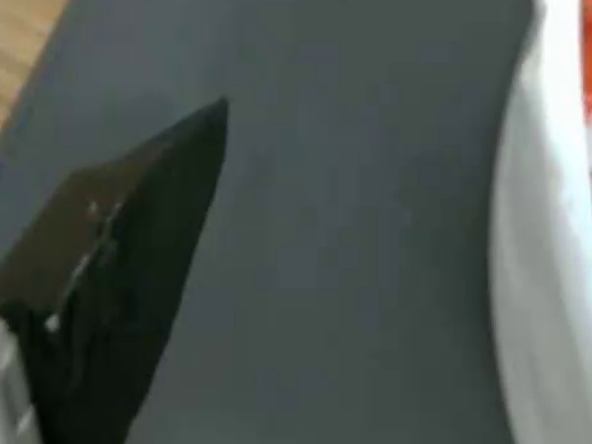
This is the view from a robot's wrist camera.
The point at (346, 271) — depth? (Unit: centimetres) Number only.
16.7
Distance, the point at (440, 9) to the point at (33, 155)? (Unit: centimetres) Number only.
11.4
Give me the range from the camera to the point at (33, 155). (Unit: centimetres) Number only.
16.9
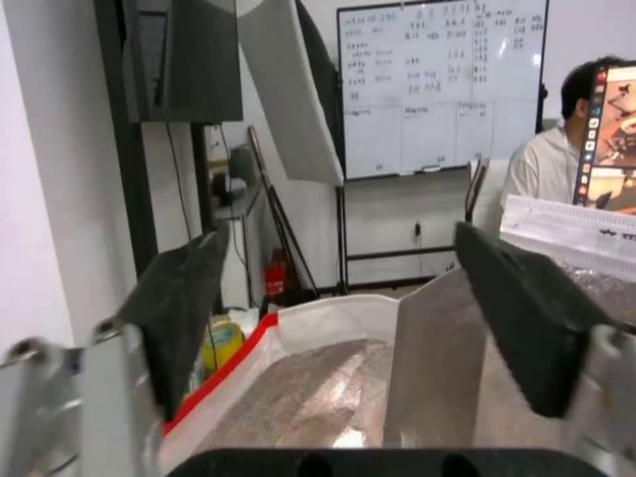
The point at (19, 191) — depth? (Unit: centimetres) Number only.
56.4
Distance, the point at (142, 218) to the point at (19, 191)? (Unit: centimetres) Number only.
20.2
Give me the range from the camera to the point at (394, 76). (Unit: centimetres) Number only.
238.6
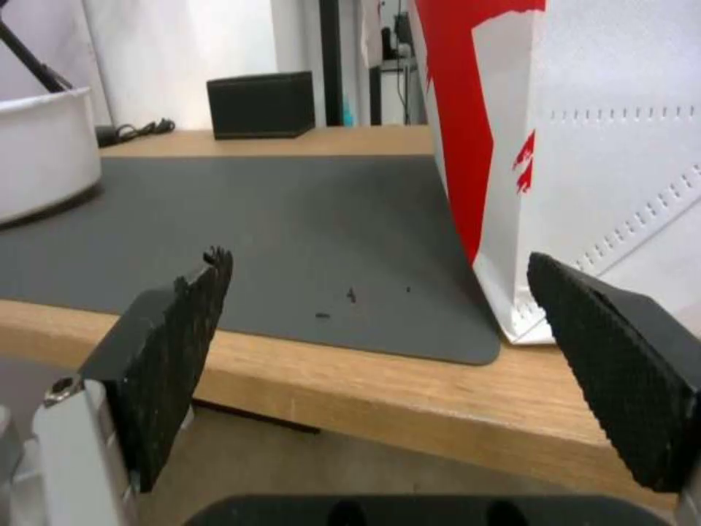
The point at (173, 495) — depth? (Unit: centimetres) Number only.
114.4
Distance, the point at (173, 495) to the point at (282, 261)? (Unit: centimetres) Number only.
111.0
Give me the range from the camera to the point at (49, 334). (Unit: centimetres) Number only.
28.8
